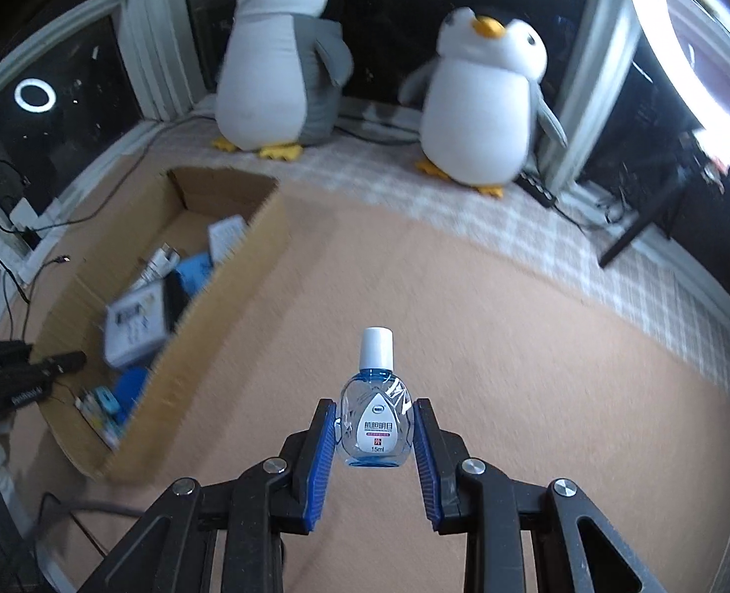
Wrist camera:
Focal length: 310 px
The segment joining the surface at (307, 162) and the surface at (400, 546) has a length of 39.7 cm.
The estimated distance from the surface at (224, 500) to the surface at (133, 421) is 12.4 cm.
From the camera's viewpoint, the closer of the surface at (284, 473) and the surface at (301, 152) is the surface at (284, 473).
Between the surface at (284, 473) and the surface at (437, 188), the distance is 32.3 cm.
